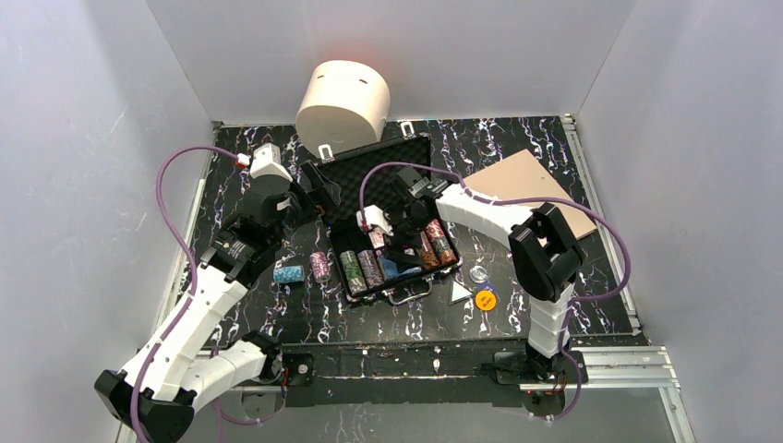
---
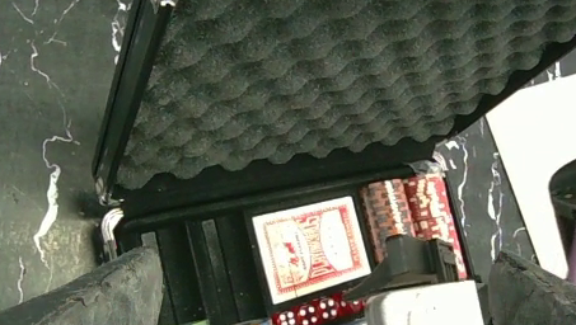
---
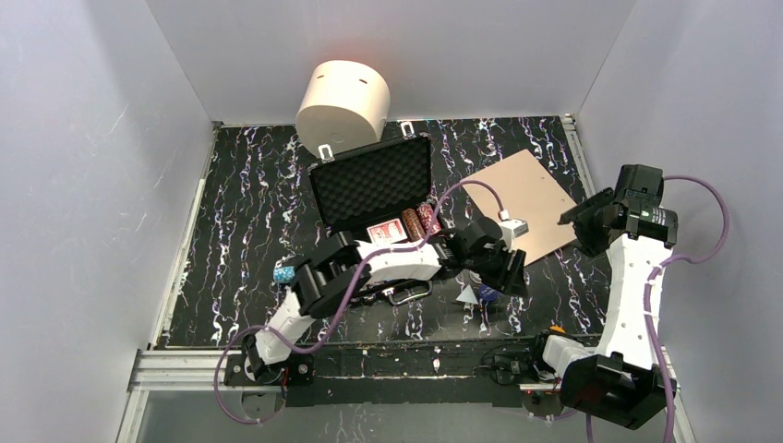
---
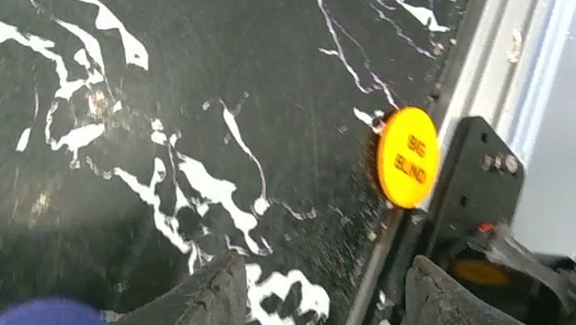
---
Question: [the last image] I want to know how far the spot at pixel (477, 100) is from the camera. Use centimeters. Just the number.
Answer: 31.6

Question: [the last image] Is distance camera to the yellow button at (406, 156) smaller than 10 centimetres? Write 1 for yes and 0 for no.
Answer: 0

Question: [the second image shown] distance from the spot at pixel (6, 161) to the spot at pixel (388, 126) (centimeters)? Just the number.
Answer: 26.7

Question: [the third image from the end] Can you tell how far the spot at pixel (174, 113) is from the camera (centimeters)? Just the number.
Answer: 29.5

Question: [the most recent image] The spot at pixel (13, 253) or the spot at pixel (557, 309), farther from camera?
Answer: spot at pixel (557, 309)

